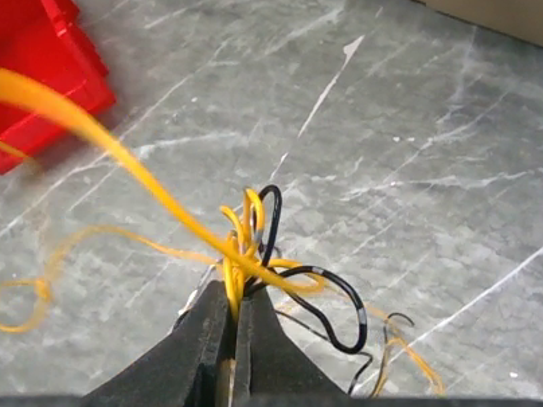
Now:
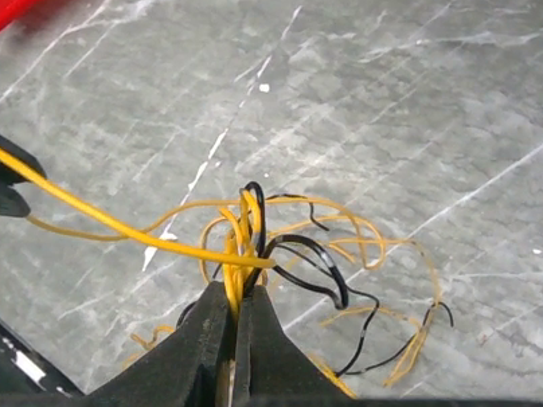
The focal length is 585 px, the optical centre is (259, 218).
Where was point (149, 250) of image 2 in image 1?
hidden
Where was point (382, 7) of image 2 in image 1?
[359, 154]
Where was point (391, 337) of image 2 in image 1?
out of view
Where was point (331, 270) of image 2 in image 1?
hidden
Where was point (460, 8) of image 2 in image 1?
[427, 156]
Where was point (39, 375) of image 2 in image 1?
out of view
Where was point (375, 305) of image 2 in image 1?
out of view
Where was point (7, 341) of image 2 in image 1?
out of view
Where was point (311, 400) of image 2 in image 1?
on the gripper
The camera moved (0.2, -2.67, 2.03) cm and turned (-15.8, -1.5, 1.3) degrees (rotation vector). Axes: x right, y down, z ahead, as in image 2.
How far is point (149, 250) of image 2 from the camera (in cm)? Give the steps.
Same point in image 1: hidden, so can't triangulate
Depth ~ 41.9 cm
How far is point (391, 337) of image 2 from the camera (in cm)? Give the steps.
Same point in image 1: out of view, so can't triangulate
Depth ~ 36.2 cm
